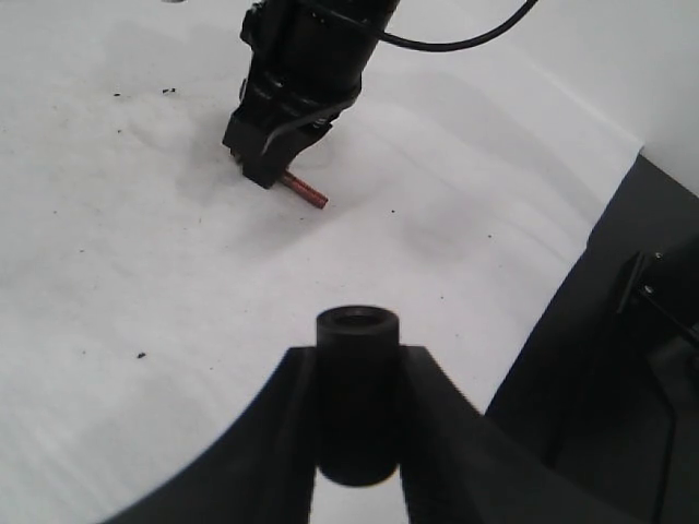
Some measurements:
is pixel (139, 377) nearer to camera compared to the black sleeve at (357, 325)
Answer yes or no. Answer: No
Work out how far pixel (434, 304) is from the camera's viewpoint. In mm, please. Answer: Estimated at 344 mm.
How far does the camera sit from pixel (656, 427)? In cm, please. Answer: I'd say 35.3 cm.
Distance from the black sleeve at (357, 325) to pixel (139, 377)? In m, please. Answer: roughly 0.159 m
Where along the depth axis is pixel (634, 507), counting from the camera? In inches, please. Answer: About 11.8 in from the camera.
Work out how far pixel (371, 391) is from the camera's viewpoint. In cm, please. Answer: I'd estimate 10.4 cm.
